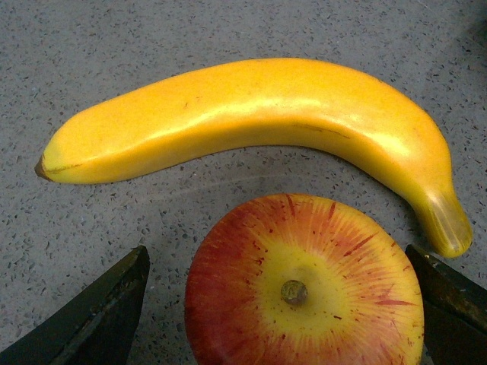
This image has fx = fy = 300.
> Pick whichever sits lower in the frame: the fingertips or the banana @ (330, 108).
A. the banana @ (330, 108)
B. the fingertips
B. the fingertips
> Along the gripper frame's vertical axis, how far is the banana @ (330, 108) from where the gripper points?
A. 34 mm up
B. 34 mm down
A. 34 mm up
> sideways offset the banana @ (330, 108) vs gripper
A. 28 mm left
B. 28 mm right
B. 28 mm right
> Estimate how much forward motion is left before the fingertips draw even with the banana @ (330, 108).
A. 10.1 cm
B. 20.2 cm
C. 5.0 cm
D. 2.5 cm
C. 5.0 cm
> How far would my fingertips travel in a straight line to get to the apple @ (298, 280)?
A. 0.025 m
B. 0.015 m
A. 0.025 m
